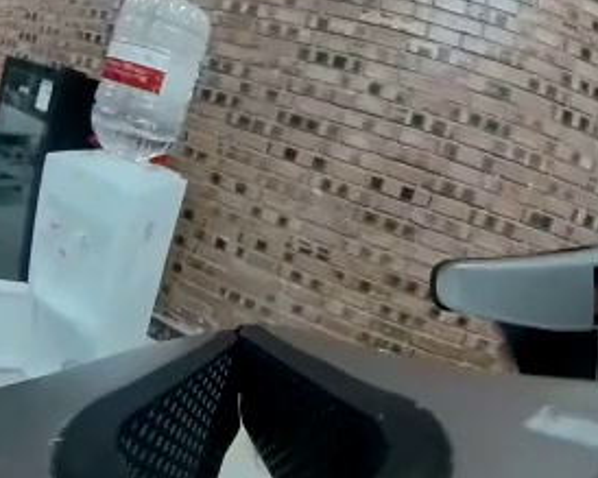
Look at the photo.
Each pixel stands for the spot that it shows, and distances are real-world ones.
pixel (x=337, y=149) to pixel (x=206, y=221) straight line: 21.5 inches.
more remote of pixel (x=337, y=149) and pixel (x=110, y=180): Pixel (x=337, y=149).
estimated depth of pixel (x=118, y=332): 32.9 inches.
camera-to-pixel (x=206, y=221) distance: 47.4 inches.
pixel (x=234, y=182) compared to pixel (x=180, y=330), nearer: Pixel (x=234, y=182).
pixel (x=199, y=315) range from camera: 51.7 inches.
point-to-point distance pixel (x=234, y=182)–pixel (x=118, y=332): 24.6 inches.
